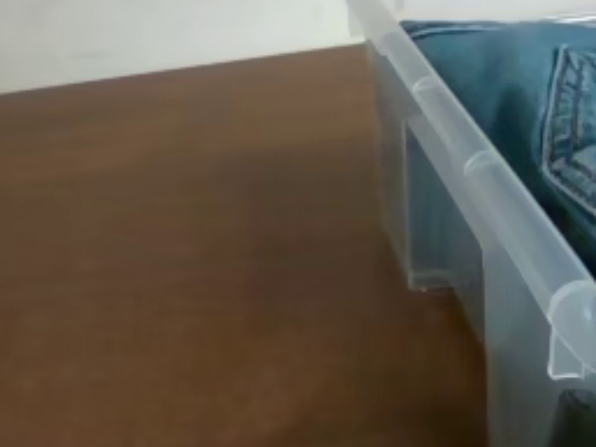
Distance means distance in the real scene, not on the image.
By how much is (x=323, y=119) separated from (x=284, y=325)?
210mm

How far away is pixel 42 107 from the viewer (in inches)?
22.37

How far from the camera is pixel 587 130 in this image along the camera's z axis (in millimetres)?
265

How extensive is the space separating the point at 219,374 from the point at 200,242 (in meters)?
0.099

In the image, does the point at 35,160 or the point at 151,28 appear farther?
the point at 151,28

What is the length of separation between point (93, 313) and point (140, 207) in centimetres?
9.6

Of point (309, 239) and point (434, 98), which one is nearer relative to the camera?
point (434, 98)

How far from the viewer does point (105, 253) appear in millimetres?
410

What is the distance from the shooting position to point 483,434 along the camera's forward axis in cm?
30.9

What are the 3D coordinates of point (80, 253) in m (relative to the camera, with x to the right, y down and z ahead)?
(-0.122, 0.017, 0.411)

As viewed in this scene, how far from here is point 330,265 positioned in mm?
397

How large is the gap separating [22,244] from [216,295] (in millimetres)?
127

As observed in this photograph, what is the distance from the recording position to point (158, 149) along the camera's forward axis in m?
0.506

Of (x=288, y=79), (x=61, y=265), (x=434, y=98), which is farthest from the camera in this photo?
(x=288, y=79)

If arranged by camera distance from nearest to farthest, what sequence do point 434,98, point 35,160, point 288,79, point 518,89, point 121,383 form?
point 434,98 → point 518,89 → point 121,383 → point 35,160 → point 288,79

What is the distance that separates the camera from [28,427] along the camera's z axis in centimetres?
31.1

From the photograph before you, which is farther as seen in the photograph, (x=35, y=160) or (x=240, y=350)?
(x=35, y=160)

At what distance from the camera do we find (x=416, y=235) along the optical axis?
1.226ft

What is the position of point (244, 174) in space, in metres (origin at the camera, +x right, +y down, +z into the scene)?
(-0.035, -0.031, 0.472)

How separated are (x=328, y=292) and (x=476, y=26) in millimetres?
143

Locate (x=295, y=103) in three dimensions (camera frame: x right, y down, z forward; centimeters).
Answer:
(-0.3, -8.8, 55.3)

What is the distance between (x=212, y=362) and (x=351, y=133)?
223 millimetres

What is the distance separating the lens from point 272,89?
0.574m
